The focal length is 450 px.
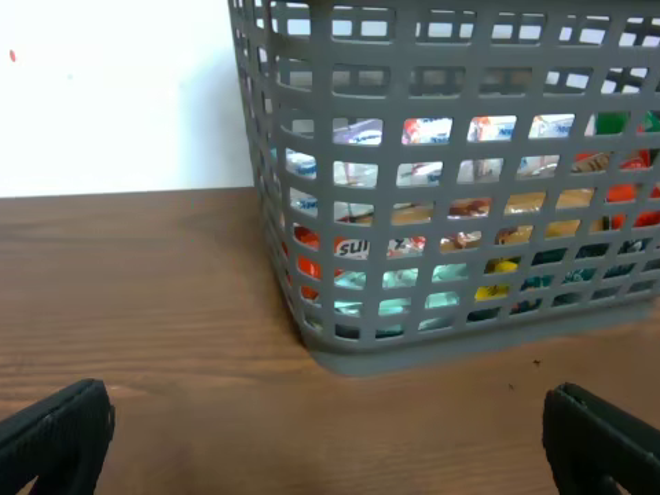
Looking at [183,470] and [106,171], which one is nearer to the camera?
[183,470]

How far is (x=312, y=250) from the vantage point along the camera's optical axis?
10.31 inches

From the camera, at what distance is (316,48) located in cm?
19.0

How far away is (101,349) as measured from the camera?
34.2cm

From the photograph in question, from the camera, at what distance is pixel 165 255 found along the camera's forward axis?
462 mm

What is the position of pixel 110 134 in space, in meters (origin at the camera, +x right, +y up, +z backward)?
(-0.276, 0.143, -0.555)

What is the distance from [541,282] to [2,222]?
0.56m

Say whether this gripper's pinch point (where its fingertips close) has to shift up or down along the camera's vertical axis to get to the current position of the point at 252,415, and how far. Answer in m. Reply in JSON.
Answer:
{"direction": "down", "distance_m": 0.079}

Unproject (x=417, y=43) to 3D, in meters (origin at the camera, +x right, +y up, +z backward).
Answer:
(0.037, 0.086, -0.188)

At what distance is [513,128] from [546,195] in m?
0.06

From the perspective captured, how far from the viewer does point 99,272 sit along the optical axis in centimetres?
43.0

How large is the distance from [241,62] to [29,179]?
0.40 m

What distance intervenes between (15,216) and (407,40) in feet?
1.72

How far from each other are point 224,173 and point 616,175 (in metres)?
0.47

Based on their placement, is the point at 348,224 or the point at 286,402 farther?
the point at 286,402

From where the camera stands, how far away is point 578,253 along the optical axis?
1.062 feet

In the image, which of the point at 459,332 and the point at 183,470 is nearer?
the point at 183,470

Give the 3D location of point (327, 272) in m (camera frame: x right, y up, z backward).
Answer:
(-0.001, -0.015, -0.267)

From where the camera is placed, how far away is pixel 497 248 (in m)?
0.28

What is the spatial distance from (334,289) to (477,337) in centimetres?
14.0

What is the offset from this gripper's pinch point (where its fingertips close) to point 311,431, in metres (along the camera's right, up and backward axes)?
(-0.010, -0.085, -0.194)

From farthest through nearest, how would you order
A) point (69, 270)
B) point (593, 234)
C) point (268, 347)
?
point (69, 270), point (268, 347), point (593, 234)

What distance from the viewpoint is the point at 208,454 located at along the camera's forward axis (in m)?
0.27

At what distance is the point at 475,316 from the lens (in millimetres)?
331

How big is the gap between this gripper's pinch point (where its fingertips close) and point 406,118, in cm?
15.0

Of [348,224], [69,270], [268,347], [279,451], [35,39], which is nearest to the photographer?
[348,224]

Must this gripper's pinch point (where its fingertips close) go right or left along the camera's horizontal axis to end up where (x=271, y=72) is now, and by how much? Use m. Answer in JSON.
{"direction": "left", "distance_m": 0.026}
